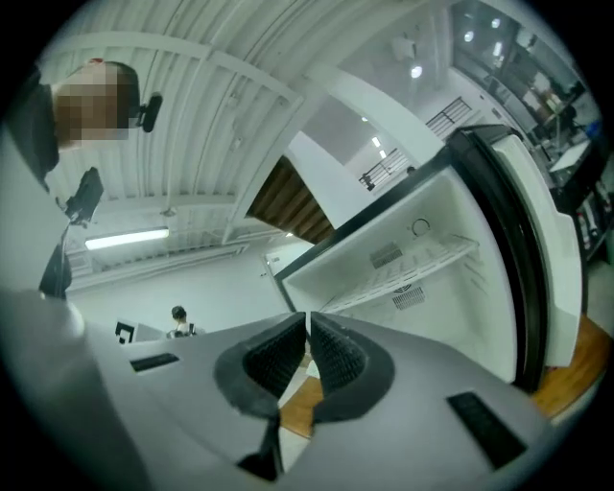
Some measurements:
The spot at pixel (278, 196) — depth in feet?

8.2 ft.

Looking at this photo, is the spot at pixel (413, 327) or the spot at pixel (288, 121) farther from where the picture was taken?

That would be the spot at pixel (288, 121).

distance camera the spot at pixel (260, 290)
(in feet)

Estimated at 11.6 ft.

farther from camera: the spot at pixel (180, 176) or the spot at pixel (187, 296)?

It would be the spot at pixel (187, 296).

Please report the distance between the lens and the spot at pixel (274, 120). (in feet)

About 4.5 ft from the camera.

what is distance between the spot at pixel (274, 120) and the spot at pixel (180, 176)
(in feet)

Roughly 4.4 ft.

